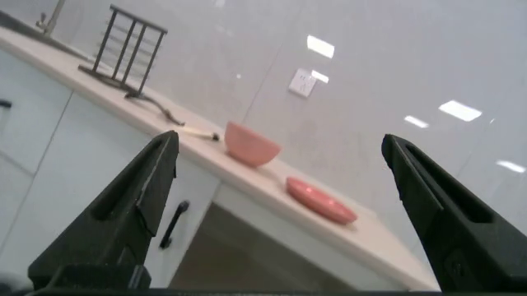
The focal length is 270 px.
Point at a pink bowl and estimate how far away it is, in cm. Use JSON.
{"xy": [251, 149], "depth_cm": 60.4}
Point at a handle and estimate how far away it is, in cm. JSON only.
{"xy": [184, 205], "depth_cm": 52.4}
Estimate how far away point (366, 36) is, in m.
1.01
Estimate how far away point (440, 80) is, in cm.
95.5
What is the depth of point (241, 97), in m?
1.11
